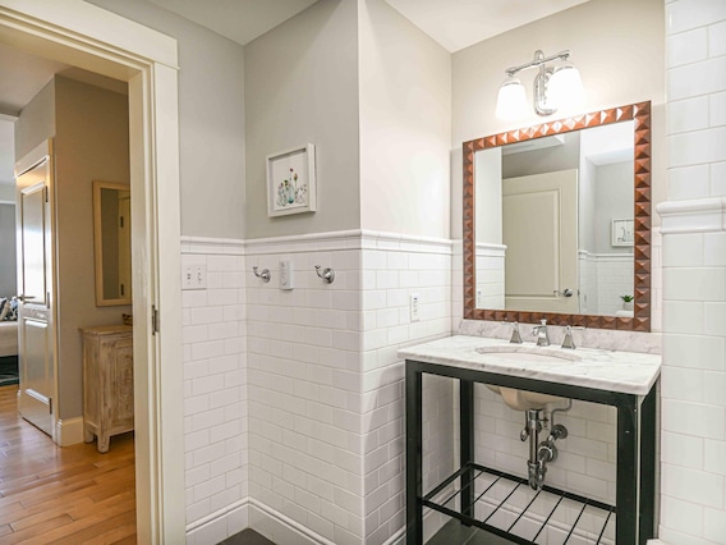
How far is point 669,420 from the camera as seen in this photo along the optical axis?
1.16 metres

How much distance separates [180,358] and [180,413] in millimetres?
232

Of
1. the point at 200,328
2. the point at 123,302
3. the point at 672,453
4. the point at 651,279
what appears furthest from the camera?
the point at 123,302

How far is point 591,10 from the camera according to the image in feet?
5.98

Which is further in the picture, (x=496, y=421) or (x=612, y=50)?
(x=496, y=421)

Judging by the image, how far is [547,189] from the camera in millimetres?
1975

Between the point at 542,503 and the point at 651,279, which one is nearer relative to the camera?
the point at 651,279

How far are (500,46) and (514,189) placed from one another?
667 millimetres

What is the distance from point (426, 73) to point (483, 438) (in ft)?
5.75

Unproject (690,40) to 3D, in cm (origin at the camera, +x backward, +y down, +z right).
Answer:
(-113, -59, 83)

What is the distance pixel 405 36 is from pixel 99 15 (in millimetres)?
1194

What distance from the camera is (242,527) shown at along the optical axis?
83.4 inches

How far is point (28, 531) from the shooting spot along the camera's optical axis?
6.99 ft

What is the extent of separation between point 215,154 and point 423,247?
3.41 feet

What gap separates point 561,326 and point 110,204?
3194 mm

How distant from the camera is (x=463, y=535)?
211 centimetres

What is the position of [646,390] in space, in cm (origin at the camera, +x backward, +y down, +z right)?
(-124, 33, 79)

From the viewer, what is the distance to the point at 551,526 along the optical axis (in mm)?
1971

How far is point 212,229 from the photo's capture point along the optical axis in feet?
6.69

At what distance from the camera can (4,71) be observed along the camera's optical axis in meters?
2.98

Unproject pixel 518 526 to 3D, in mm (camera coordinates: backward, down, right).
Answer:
(-2076, 1178, 722)

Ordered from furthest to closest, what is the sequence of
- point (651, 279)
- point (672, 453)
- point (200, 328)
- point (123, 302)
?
point (123, 302)
point (200, 328)
point (651, 279)
point (672, 453)

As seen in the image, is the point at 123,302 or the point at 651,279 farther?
the point at 123,302
